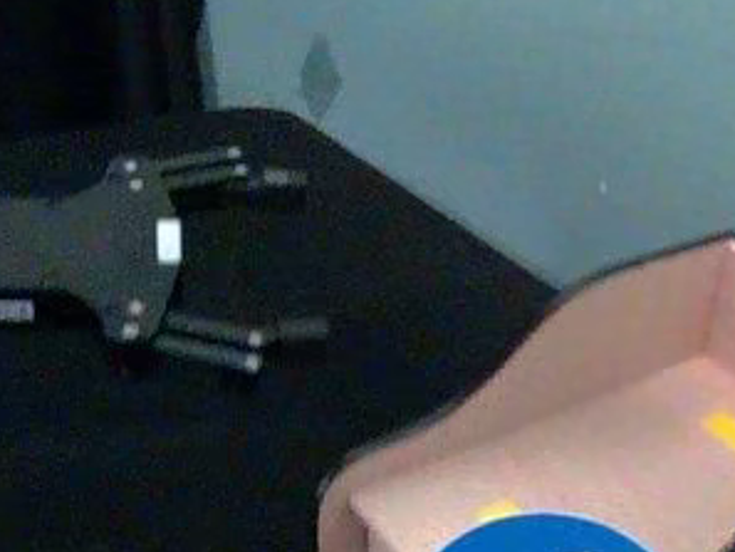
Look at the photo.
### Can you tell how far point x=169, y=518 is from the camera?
43.7 cm

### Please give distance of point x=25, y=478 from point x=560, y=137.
34.9 cm

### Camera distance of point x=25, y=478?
45.8 cm

